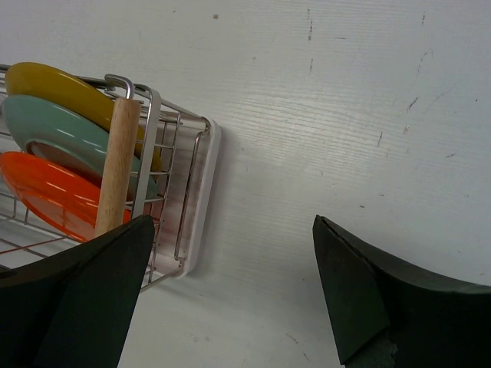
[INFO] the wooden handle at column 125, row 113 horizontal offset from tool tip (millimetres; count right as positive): -63
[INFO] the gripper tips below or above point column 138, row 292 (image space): above
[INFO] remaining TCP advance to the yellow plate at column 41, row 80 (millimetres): 119
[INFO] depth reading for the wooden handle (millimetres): 171
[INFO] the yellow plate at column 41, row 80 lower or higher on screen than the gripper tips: higher
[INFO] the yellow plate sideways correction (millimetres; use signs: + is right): -146
